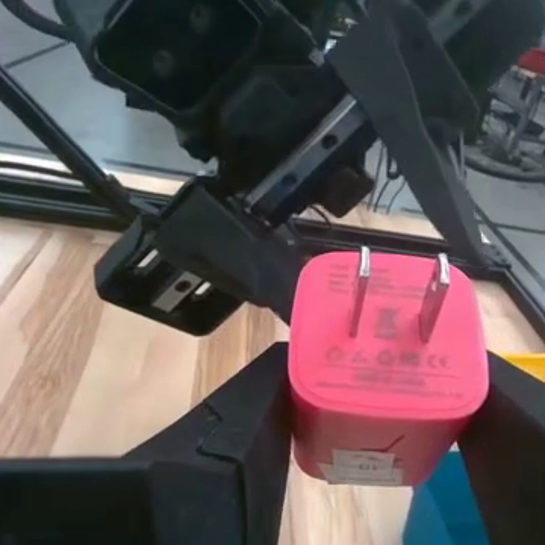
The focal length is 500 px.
### What depth would a depth sensor at the camera report for the pink plug-in charger block?
(A) 6 centimeters
(B) 4 centimeters
(C) 12 centimeters
(D) 9 centimeters
(D)

### Tell me the distance from the viewpoint to the prongs.
(A) 9 centimeters
(B) 14 centimeters
(A)

### Edge to edge, how wide is the pink plug-in charger block?
(A) 2 centimeters
(B) 3 centimeters
(B)

